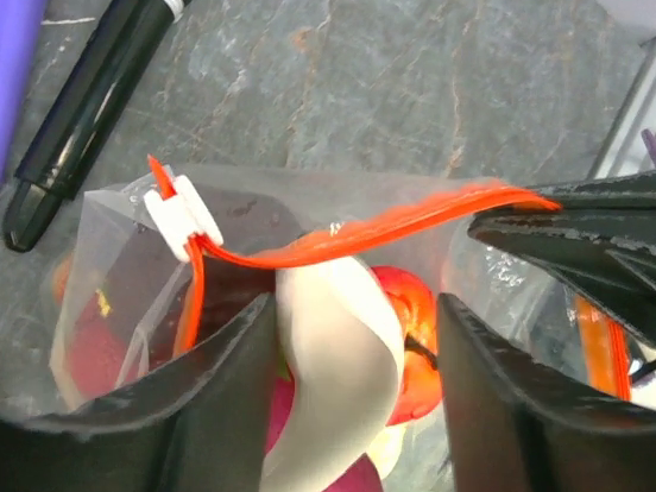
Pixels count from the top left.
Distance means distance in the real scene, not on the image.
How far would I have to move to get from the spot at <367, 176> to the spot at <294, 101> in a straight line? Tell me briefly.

Estimated: 7cm.

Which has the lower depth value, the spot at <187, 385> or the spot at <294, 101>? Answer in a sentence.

I'd say the spot at <187, 385>.

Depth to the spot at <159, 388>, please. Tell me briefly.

Approximately 8cm.

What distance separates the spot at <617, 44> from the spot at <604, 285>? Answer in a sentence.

I get 44cm.

